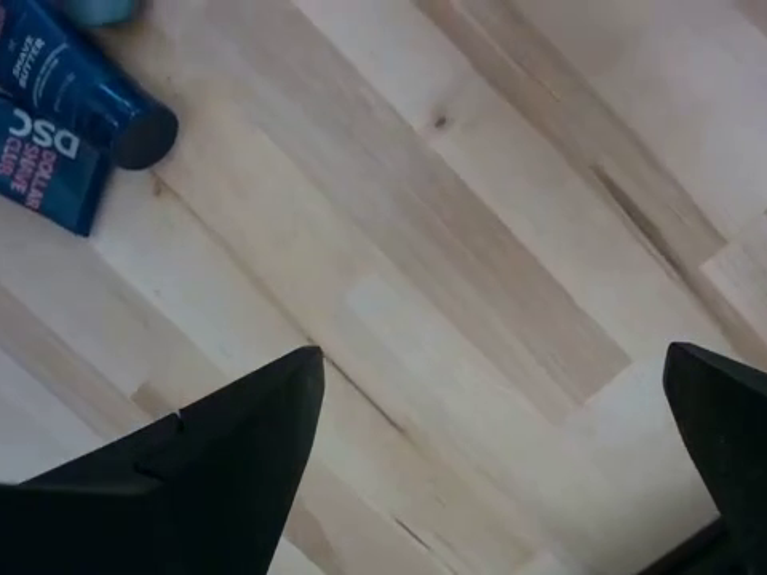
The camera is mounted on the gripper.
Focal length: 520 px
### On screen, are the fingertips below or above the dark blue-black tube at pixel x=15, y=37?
Below.

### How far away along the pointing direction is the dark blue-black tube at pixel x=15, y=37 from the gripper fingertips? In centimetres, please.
10.9 centimetres.

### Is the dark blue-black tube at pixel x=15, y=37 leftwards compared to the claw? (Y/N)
Y.

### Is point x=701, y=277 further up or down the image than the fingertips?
Up.

